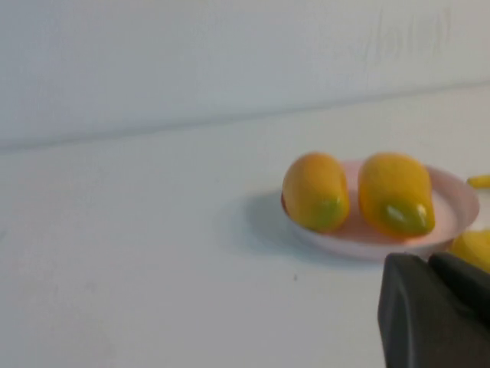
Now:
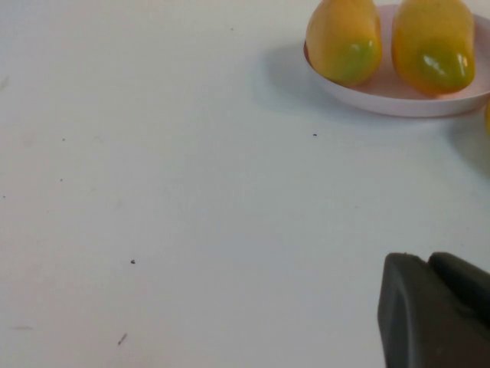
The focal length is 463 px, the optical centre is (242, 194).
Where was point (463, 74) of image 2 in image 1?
[424, 223]
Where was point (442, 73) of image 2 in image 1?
[406, 221]
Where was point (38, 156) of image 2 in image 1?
[30, 311]
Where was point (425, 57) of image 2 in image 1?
[389, 207]
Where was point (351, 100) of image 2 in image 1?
[327, 247]
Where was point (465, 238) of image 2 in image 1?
out of view
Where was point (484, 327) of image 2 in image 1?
on the gripper
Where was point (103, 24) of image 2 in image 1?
[97, 176]
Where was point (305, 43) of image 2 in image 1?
[282, 195]
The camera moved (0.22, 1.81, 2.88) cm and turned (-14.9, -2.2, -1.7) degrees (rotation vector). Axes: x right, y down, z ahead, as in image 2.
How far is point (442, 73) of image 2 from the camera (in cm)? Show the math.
In image 1: (406, 221)
Lens distortion: small
Without the rotation = (406, 221) rotated by (14.9, 2.2, 1.7) degrees = (430, 104)
Parallax in y = 104 − 73 = 31 px
Pixels from centre = 104 − 194 = -90 px
Depth = (focal length × move down − pixels from centre × move ahead) ÷ parallax = (463 × 1.81 − (-90) × 2.88) ÷ 31 = (838.03 − (-259.2)) ÷ 31 = 1097.23 ÷ 31 = 35.4 cm
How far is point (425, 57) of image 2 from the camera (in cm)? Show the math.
In image 1: (389, 207)
Lens distortion: small
Without the rotation = (389, 207) rotated by (14.9, 2.2, 1.7) degrees = (414, 89)
Parallax in y = 89 − 57 = 32 px
Pixels from centre = 89 − 194 = -105 px
Depth = (focal length × move down − pixels from centre × move ahead) ÷ parallax = (463 × 1.81 − (-105) × 2.88) ÷ 32 = (838.03 − (-302.4)) ÷ 32 = 1140.43 ÷ 32 = 35.6 cm
